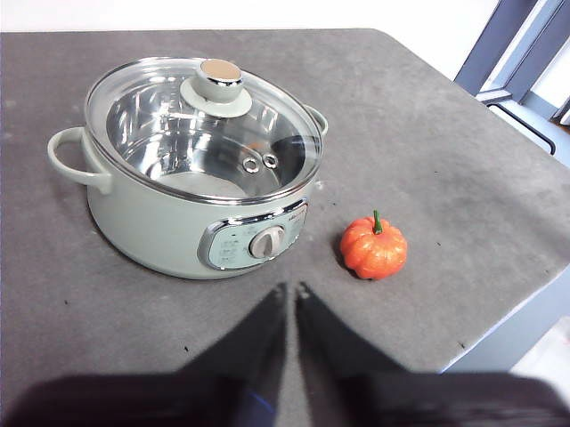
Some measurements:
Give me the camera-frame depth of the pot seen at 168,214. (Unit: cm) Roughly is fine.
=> 35 centimeters
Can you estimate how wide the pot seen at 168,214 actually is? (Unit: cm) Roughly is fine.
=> 23 centimeters
